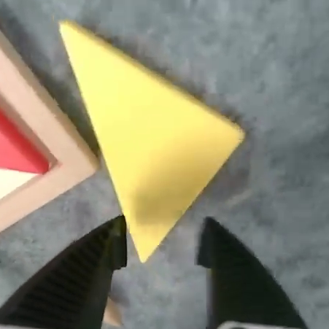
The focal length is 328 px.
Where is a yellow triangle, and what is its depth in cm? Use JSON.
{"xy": [147, 139], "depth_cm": 11.5}
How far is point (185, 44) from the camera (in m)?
0.109
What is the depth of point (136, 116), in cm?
11.2
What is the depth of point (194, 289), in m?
0.159
